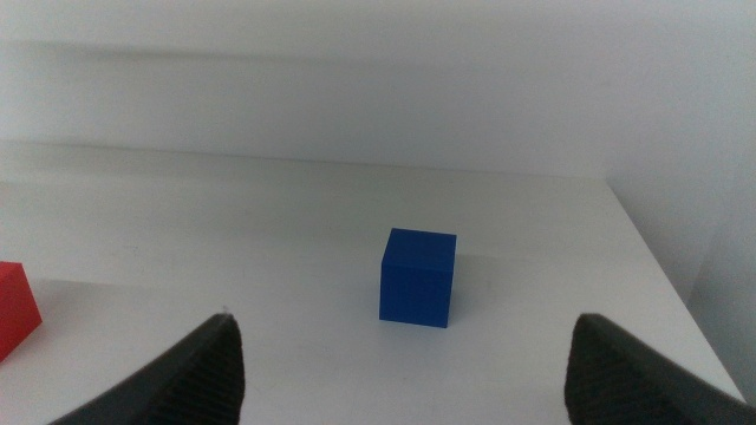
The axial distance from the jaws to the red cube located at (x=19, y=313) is 20.5 centimeters.
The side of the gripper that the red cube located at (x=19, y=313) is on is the left.
